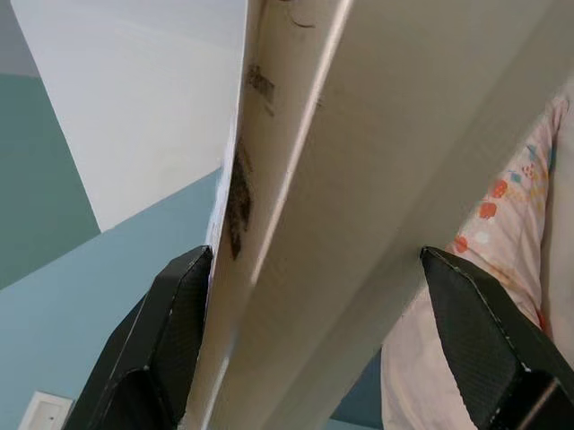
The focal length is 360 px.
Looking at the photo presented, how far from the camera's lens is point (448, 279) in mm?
93

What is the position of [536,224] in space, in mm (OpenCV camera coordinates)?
(365, 14, 542)

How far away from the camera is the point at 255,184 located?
3.54 inches

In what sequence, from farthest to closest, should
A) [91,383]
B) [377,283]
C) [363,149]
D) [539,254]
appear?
[539,254]
[377,283]
[363,149]
[91,383]

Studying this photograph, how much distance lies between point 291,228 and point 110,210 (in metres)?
0.924

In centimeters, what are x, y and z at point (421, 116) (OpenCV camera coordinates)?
(3.1, -2.3, 8.6)

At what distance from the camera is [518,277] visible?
51.5 centimetres

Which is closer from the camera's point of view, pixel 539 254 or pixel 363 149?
pixel 363 149

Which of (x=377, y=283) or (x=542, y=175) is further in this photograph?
(x=542, y=175)

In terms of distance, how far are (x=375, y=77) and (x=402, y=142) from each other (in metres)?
0.018

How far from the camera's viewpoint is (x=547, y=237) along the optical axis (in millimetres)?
542

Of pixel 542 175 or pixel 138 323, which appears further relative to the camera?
pixel 542 175

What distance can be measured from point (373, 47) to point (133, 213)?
0.922 metres

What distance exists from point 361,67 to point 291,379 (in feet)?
0.319

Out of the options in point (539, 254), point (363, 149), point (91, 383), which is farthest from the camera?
point (539, 254)

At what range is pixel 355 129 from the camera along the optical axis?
80mm

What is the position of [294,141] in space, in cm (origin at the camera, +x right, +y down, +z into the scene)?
(0.1, -1.5, 7.6)

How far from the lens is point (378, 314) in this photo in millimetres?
119

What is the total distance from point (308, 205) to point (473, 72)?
0.167 feet

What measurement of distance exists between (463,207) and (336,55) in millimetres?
67

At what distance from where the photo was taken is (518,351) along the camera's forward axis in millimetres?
67

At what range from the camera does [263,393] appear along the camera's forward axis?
117 millimetres

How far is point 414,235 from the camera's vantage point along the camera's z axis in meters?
0.106
